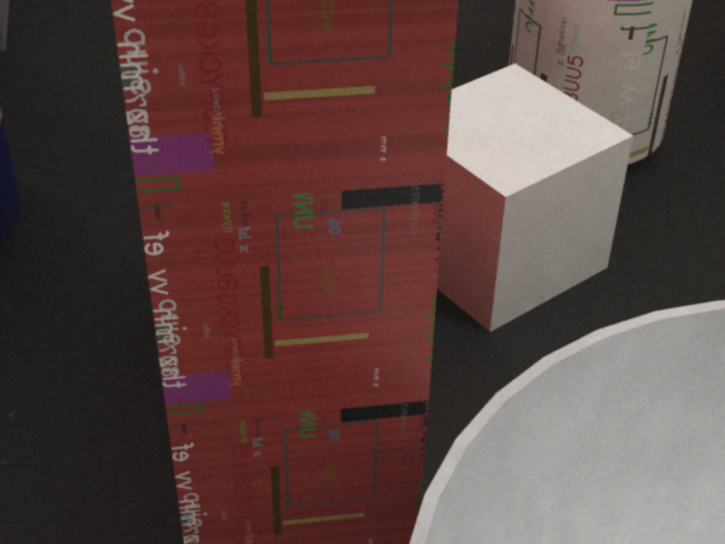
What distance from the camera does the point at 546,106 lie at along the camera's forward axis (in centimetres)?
40.7

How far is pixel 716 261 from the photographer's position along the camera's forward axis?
0.435 meters

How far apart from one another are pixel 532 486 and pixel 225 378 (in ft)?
0.288

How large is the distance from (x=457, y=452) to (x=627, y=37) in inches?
8.92

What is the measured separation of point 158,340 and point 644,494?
14.3cm

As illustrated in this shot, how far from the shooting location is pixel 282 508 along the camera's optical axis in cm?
27.6

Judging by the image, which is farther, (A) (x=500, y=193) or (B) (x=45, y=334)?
(B) (x=45, y=334)

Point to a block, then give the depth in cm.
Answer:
(526,195), 37.4 cm

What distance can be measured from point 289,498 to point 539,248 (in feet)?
0.511

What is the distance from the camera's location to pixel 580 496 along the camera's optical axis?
0.300 m

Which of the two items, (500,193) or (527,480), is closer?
(527,480)

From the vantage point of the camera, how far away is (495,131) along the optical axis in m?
0.395

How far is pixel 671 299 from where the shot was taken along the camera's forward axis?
0.419 metres

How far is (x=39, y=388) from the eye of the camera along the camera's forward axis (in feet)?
1.250

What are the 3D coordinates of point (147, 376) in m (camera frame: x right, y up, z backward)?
(-0.070, -0.034, -0.386)

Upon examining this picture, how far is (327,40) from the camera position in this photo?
0.198 meters

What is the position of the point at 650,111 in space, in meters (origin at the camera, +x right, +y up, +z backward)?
(0.112, 0.062, -0.459)

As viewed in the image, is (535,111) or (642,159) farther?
(642,159)
